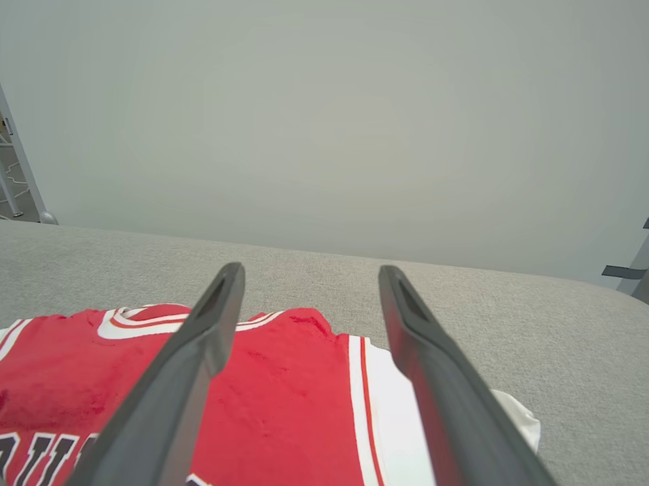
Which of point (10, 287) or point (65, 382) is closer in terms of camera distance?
point (65, 382)

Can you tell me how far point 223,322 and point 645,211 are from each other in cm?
68.2

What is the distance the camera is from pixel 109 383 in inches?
6.89

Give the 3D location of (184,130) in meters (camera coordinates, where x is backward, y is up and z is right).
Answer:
(-0.577, 0.199, -0.247)

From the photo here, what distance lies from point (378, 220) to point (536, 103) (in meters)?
0.28

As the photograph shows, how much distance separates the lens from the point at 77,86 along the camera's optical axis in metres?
0.57

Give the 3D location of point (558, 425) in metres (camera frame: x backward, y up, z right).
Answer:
(-0.235, -0.124, 0.158)

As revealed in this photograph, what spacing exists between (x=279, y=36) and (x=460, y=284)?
41.8 centimetres

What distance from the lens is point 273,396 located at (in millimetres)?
198

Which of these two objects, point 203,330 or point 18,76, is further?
point 18,76

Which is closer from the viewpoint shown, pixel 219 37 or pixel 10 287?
pixel 10 287

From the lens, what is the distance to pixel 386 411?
0.21 meters

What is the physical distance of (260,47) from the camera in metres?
0.49

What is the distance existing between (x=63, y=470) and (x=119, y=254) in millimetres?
273

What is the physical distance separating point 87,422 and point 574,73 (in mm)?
621

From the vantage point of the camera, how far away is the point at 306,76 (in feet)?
1.65

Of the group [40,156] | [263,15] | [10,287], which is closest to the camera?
[10,287]

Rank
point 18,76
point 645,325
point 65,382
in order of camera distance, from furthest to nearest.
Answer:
point 18,76 → point 645,325 → point 65,382

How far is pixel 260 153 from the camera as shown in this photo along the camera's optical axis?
0.57m

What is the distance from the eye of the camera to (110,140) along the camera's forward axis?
0.61 meters

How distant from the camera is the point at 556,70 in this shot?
1.492 feet

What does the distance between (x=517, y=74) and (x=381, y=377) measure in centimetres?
44.8

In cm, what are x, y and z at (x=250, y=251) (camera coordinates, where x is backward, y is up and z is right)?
(-41.9, -1.0, -9.2)
